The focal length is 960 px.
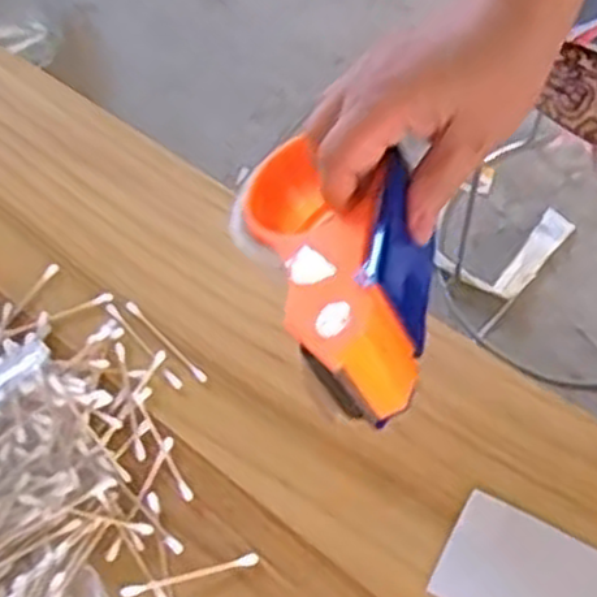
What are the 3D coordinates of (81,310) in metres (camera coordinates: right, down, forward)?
(-0.132, 0.007, 0.594)

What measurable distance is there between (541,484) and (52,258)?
1.085 ft

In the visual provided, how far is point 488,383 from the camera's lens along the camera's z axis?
1.847 ft

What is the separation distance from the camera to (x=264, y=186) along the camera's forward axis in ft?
1.67

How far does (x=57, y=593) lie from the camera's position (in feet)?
1.58

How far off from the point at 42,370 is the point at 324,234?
0.20 meters

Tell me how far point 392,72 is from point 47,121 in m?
0.35

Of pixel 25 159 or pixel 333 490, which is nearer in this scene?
pixel 333 490

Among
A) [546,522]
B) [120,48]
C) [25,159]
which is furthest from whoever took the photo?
[120,48]

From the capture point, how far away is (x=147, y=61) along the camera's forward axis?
53.81 inches

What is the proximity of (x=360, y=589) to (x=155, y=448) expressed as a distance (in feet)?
0.45

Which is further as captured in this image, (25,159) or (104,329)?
(25,159)

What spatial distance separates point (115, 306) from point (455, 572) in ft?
0.84

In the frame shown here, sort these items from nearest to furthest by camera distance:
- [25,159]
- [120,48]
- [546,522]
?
[546,522], [25,159], [120,48]

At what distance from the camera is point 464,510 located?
1.710 feet

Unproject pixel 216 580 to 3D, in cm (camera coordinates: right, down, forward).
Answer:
(-4.3, 14.8, 51.3)

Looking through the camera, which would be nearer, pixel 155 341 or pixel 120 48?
pixel 155 341

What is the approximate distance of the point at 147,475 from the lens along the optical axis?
54.1cm

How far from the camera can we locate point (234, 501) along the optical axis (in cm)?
53.4

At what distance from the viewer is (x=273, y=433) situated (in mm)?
554

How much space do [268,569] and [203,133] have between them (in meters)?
0.86

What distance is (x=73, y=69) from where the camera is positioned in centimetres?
134.2

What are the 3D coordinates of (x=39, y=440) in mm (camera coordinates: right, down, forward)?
(-142, 78, 539)
